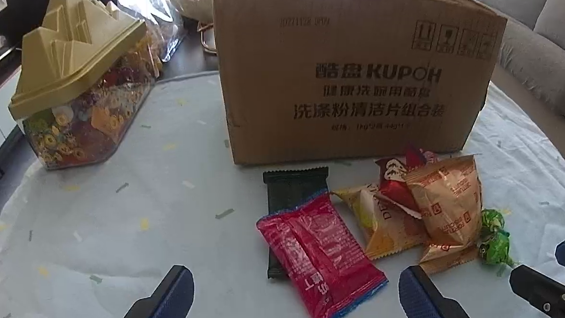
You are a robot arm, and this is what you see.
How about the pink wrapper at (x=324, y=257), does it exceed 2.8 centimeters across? yes
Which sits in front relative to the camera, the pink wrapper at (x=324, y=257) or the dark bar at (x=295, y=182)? the pink wrapper
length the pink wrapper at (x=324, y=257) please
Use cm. roughly 8.1 centimeters
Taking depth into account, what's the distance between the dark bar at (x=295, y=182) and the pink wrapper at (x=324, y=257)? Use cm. roughly 7.3 centimeters
